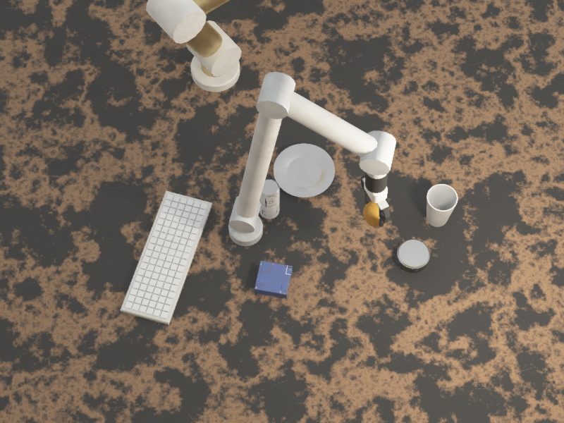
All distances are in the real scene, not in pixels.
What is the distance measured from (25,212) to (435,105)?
1162 mm

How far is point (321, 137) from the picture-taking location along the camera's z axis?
3.219 m

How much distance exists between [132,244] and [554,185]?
114.2cm

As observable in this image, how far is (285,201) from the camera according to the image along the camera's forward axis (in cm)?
313.0

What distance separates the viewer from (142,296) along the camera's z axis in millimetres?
2985

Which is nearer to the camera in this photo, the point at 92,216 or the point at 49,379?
the point at 49,379

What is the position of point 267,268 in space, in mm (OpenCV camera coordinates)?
(-37, 146, 3011)

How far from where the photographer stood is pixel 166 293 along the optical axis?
9.805ft

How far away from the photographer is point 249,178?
2.769 m

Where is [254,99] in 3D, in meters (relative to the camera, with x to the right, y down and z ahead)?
(-0.076, -0.313, 3.274)

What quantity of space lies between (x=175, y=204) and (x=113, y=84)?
0.435 m

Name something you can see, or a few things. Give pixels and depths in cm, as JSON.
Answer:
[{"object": "cup", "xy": [440, 204], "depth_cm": 309.8}, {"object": "keyboard", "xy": [166, 258], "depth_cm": 303.3}]

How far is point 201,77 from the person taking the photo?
3.265m

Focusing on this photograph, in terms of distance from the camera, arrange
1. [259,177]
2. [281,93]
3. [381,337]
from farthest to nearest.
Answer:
[381,337] > [259,177] > [281,93]

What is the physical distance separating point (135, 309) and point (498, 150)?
1.078m

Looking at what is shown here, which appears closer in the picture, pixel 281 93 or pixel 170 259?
pixel 281 93

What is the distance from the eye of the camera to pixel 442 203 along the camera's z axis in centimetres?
309.2

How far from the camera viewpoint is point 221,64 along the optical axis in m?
3.185
